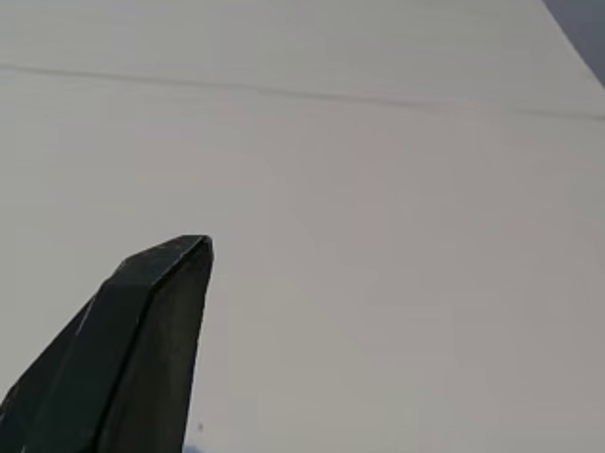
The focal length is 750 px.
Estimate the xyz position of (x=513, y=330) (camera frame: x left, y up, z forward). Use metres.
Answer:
(-0.084, -0.042, 0.293)

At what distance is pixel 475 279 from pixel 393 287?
0.120ft

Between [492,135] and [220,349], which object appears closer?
[220,349]

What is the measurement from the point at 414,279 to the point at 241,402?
0.310 feet

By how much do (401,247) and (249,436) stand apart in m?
0.12

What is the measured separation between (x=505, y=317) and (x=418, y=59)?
23.1 centimetres

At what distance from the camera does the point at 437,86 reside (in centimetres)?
45.1

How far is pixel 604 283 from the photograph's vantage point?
0.32 m

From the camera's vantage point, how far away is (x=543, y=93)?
453 mm

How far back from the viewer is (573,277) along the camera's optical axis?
320 mm

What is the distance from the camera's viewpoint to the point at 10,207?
334 millimetres

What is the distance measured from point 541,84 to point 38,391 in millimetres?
435

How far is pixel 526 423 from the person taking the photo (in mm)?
258

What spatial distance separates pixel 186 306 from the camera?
0.11 meters

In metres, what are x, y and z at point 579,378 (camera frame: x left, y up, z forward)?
(-0.105, -0.057, 0.275)

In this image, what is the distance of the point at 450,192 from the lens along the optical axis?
1.195 ft

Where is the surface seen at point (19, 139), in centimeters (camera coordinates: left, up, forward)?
(13.7, 4.3, 37.6)

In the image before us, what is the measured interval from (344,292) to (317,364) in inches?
1.59

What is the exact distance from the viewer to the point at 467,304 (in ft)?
1.00

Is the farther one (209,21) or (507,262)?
(209,21)

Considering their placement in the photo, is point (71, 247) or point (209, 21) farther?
point (209, 21)
